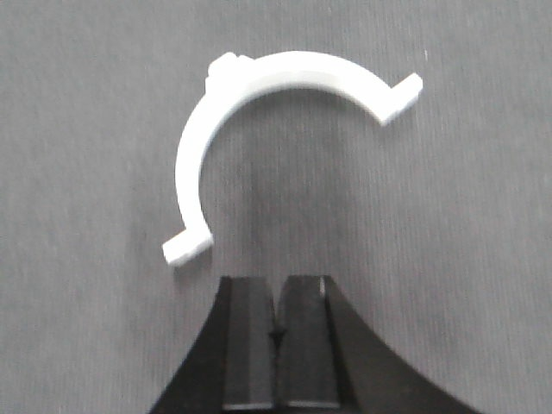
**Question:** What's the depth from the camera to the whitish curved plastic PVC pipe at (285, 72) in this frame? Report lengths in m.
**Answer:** The camera is 0.22 metres from the whitish curved plastic PVC pipe at (285, 72).

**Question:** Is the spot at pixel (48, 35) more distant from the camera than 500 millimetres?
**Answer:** no

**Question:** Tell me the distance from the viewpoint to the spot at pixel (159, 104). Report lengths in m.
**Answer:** It's roughly 0.23 metres from the lens.

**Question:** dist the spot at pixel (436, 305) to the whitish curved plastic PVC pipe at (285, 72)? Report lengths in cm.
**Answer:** Straight line: 14 centimetres.

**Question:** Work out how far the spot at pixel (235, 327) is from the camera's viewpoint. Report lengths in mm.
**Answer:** 88 millimetres.

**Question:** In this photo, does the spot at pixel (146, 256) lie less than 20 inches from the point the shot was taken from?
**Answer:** yes

